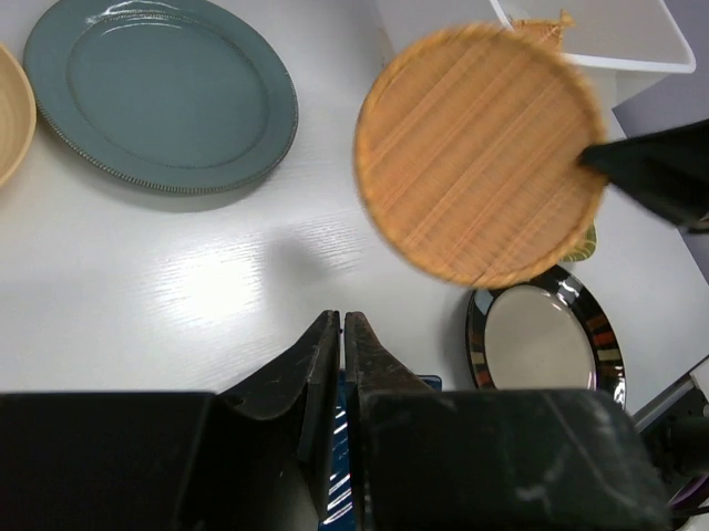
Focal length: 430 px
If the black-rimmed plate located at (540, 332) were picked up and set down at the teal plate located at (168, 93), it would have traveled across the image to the left.
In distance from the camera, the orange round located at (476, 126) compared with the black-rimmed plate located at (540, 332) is closer.
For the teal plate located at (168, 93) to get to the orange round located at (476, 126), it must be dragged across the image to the right.
